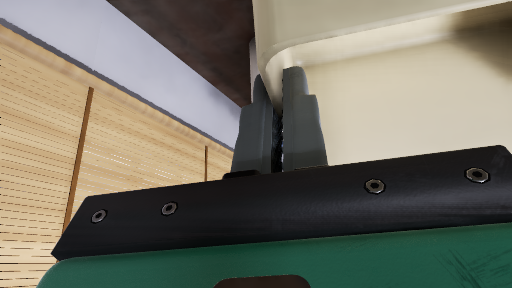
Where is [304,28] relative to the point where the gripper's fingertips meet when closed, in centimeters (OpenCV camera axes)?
(0.0, -0.3, -7.3)

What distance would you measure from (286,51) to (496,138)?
6.34 inches

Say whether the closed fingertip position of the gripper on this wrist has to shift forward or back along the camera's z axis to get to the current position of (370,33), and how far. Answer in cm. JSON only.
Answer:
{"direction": "forward", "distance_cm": 8.7}

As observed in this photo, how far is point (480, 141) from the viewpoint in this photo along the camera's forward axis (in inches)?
8.76

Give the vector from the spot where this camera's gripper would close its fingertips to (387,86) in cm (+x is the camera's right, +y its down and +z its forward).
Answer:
(9.3, -1.7, 9.1)

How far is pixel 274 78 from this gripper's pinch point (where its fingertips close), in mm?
45

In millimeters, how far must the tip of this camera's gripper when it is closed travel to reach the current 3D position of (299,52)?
117

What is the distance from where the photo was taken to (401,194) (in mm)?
67

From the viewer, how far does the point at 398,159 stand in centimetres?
7.4

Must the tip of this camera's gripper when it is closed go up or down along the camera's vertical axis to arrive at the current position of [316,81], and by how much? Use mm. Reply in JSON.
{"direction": "up", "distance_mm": 24}

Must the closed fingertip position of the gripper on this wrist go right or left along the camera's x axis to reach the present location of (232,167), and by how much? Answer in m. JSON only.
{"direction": "left", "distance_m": 0.022}

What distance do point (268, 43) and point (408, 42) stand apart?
215 mm

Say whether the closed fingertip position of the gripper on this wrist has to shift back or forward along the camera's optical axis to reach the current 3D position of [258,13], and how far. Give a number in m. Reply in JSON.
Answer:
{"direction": "back", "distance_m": 0.062}

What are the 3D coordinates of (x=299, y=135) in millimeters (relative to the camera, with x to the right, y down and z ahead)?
(15, -3, 110)

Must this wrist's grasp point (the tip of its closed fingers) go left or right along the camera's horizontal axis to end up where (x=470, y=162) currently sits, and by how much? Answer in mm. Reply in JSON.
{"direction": "right", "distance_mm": 34}

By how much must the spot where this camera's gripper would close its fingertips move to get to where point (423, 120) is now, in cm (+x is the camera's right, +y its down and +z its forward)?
(11.4, 1.2, 7.5)

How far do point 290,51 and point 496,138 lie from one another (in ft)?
0.54

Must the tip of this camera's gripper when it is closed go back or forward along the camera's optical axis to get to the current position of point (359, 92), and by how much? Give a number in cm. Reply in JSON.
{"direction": "forward", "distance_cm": 9.5}

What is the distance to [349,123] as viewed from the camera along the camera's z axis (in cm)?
25.0

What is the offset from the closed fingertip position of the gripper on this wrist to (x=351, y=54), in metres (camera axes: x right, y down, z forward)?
(0.069, -0.047, 0.107)
